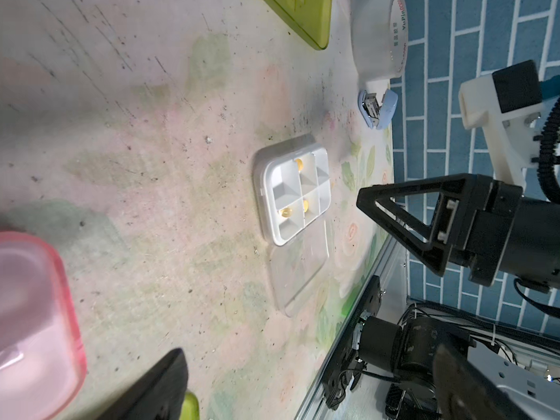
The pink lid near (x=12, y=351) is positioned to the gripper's left.
